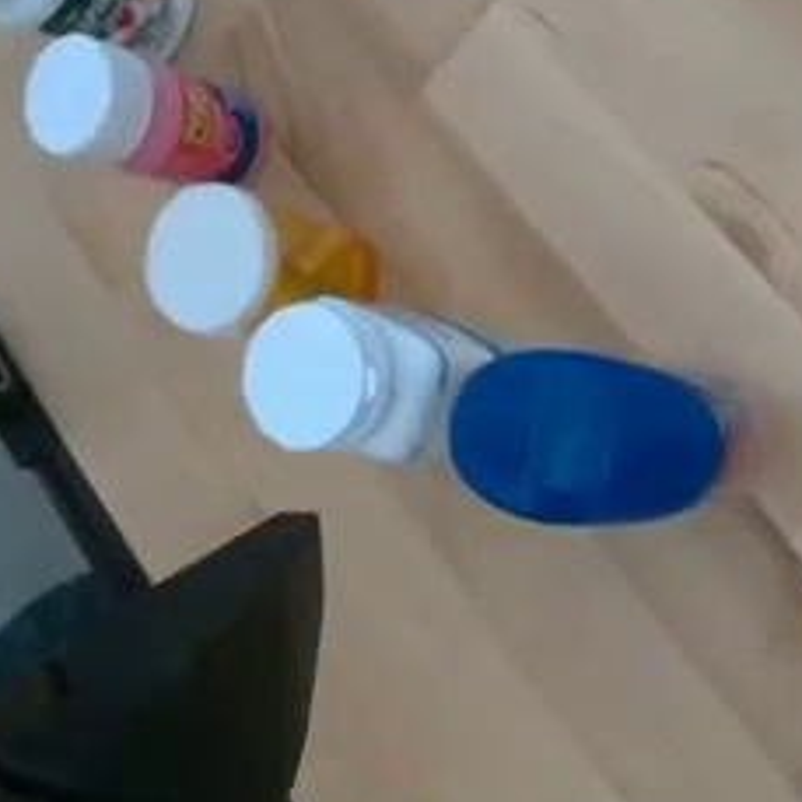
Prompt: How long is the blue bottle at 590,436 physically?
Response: Around 0.065 metres.

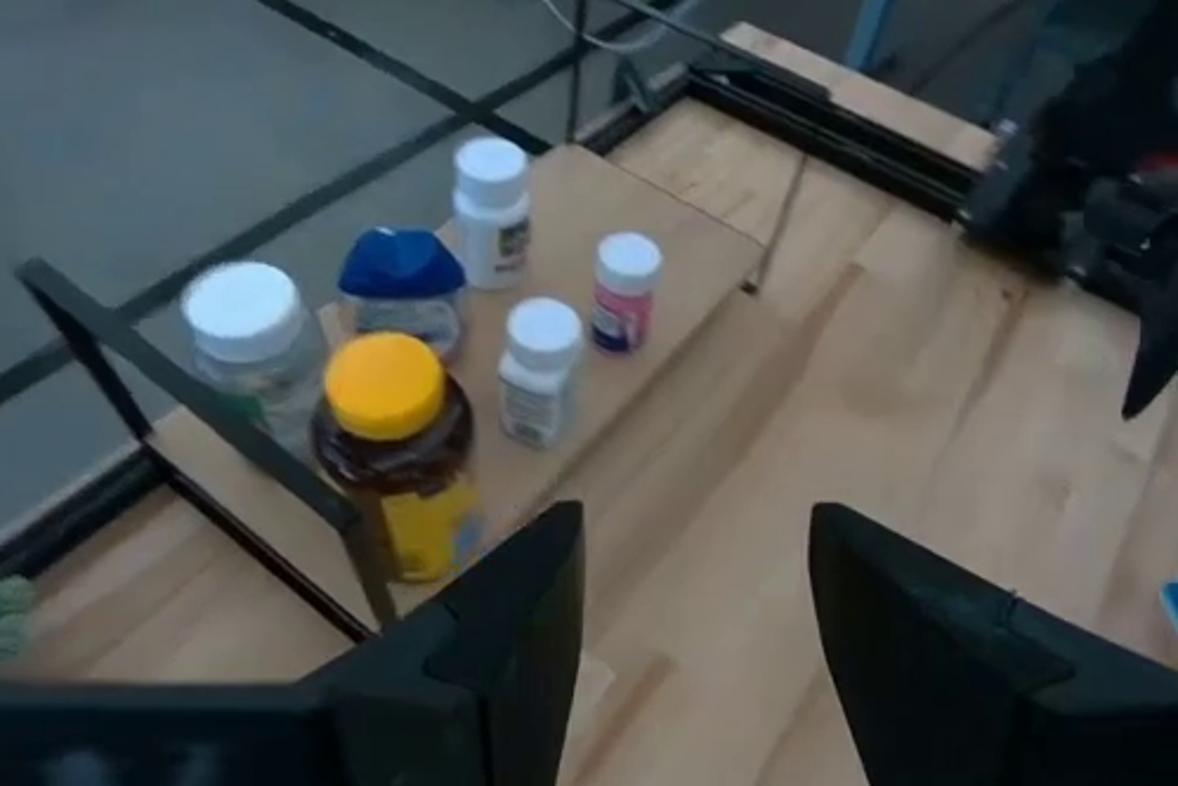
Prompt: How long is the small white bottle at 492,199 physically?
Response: Around 0.100 metres.

